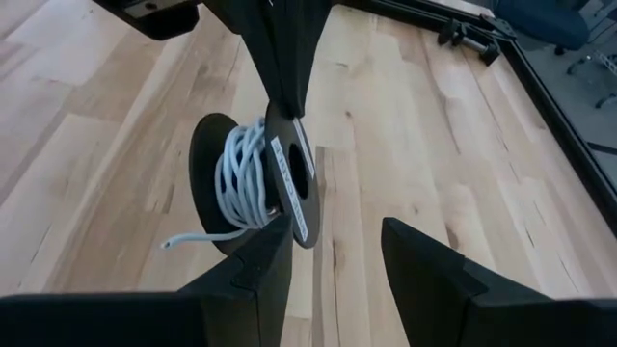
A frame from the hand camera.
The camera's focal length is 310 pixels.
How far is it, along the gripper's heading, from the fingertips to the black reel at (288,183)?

1.9 cm

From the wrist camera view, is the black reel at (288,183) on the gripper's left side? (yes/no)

yes

